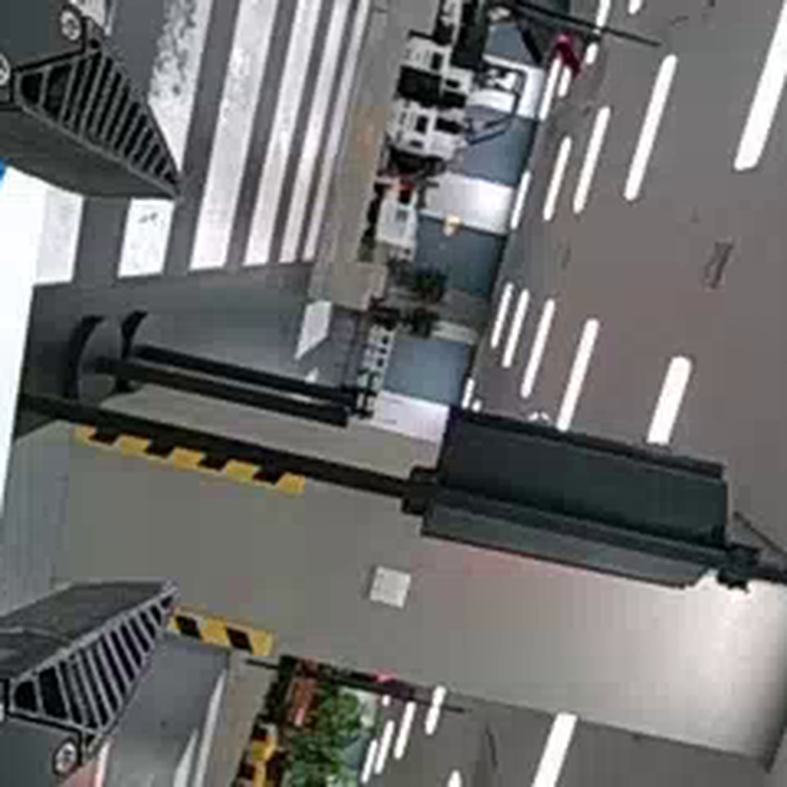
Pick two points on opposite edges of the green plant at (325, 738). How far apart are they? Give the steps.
Actual size: about 72.7 cm
Opposite edges: (297, 736), (356, 741)
Apparent size = sqrt((356 - 297)^2 + (741 - 736)^2) = 59 px
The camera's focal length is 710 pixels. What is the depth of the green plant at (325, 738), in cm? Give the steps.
Distance from the camera = focal length * actual size / apparent size = 710 * 72.7 / 59 = 874.9 cm
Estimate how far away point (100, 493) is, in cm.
228.2
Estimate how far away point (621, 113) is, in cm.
717.5
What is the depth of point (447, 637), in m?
2.404
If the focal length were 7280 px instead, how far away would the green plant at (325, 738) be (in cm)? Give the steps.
Distance from the camera = focal length * actual size / apparent size = 7280 * 72.7 / 59 = 8970.4 cm
